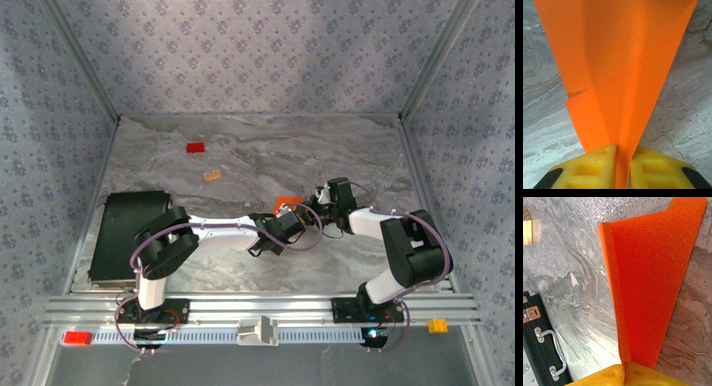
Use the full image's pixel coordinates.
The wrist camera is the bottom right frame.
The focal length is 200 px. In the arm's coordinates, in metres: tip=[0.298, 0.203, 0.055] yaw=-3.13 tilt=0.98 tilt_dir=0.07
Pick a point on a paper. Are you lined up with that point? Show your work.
Paper: pixel (651, 279)
Going straight down, the gripper lands at: (681, 340)
Error right in the image ≈ -0.013 m
Error up in the image ≈ 0.037 m
Image right, in the arm's axes = (cos(yaw), sin(yaw)) = (cos(-3.13), sin(-3.13)) = (-1.000, -0.012)
Image up, in the arm's axes = (-sin(yaw), cos(yaw)) = (0.012, -1.000)
Move = error right × image right + error up × image up = -0.013 × (-1.000, -0.012) + 0.037 × (0.012, -1.000) = (0.013, -0.037) m
New position = tip + move = (0.298, 0.203) + (0.013, -0.037) = (0.311, 0.166) m
Distance to move = √(0.013² + (-0.037)²) = 0.039 m
Lined up (within 0.02 m)? 0.039 ≥ 0.02, so no
